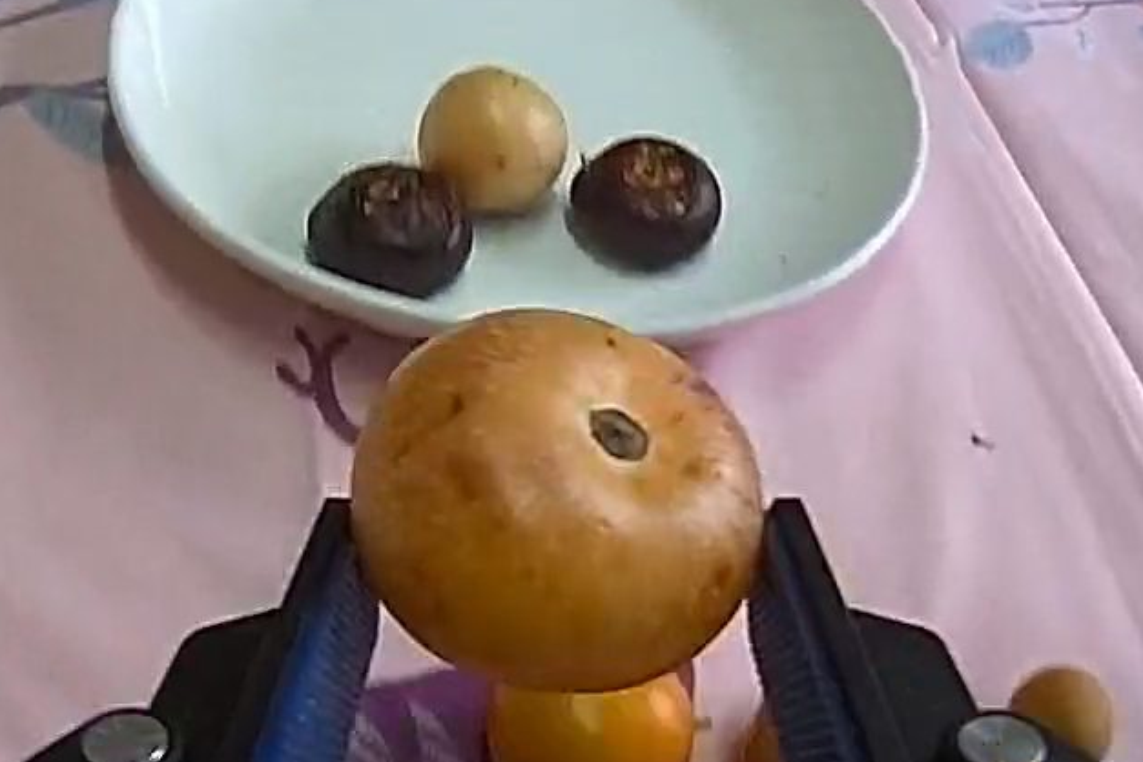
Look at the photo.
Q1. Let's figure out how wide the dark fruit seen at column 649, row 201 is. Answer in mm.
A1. 42 mm

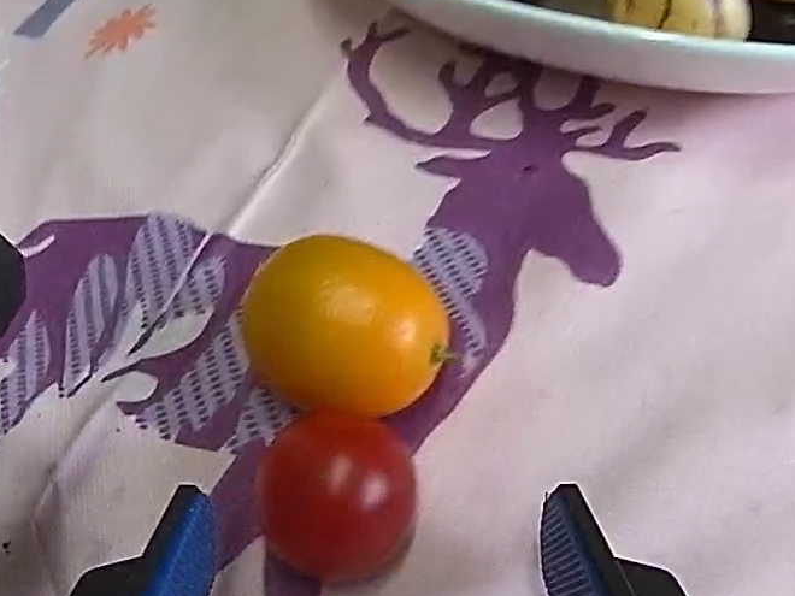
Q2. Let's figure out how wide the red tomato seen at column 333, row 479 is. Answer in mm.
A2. 28 mm

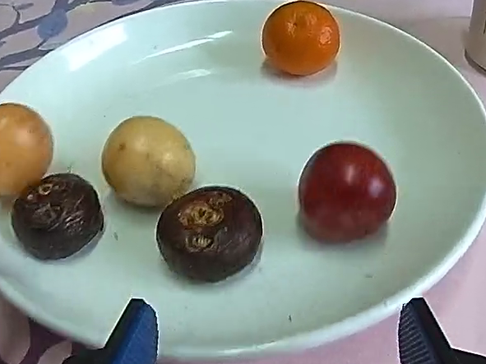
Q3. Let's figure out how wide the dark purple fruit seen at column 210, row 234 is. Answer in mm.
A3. 40 mm

